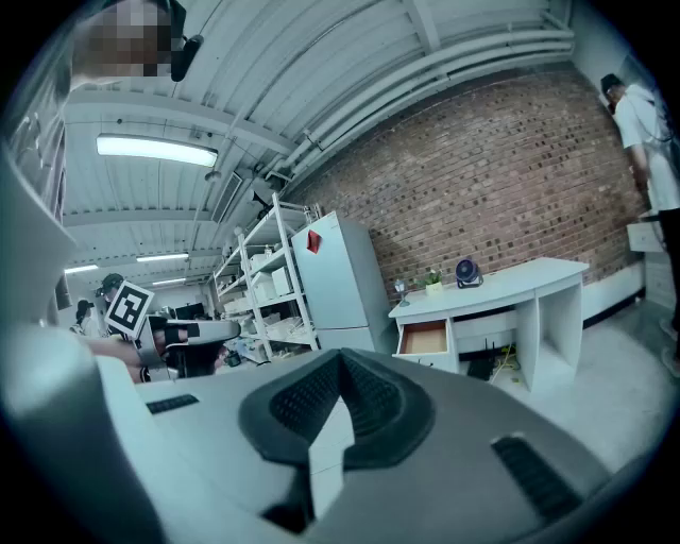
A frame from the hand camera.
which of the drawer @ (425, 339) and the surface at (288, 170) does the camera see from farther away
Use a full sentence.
Between the drawer @ (425, 339) and the surface at (288, 170), the greater distance from the camera belongs to the surface at (288, 170).
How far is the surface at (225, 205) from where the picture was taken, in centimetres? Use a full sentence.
The surface at (225, 205) appears at a camera distance of 203.5 cm.
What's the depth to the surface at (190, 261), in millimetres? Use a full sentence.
The distance from the camera to the surface at (190, 261) is 3843 mm.
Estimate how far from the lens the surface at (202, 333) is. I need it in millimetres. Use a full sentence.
Along the camera's viewing axis, the surface at (202, 333) is 162 mm out.
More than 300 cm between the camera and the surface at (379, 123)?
no
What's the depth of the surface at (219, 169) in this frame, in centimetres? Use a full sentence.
The depth of the surface at (219, 169) is 162.7 cm.
